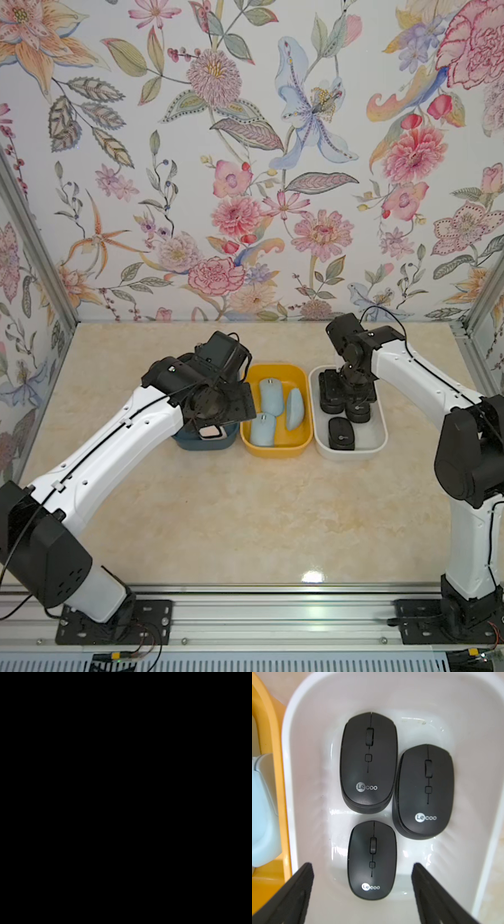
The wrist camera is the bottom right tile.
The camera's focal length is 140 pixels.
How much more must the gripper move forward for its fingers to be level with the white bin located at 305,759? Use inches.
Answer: ~2.3 in
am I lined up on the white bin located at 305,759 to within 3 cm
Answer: no
